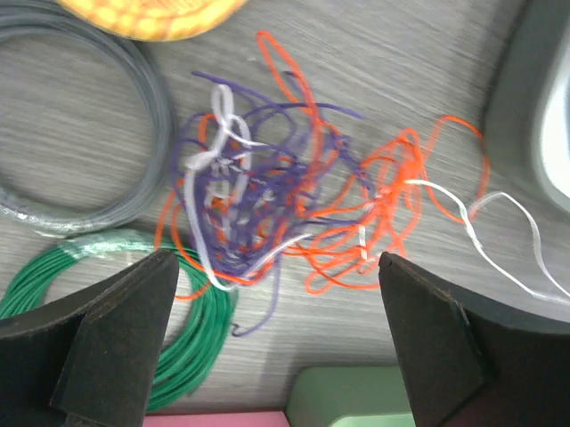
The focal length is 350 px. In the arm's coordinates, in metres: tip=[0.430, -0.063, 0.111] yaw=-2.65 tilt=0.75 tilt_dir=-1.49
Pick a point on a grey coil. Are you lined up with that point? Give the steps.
Grey coil: at (22, 17)
Going straight down, the gripper lands at: (243, 228)
Gap right in the image ≈ -0.100 m
Gap up in the image ≈ 0.107 m
Image right, in the arm's axes = (cos(yaw), sin(yaw)) = (cos(-2.65), sin(-2.65)) = (-0.882, -0.472)
Image up, in the arm's axes = (-sin(yaw), cos(yaw)) = (0.472, -0.882)
Move = gap right * image right + gap up * image up = -0.100 * (-0.882, -0.472) + 0.107 * (0.472, -0.882) = (0.139, -0.047) m
Target = tip + move = (0.430, -0.063) + (0.139, -0.047) = (0.569, -0.110) m
Distance to move = sqrt(0.139^2 + (-0.047)^2) = 0.147 m
Lined up (within 0.02 m)? 0.147 >= 0.02, so no
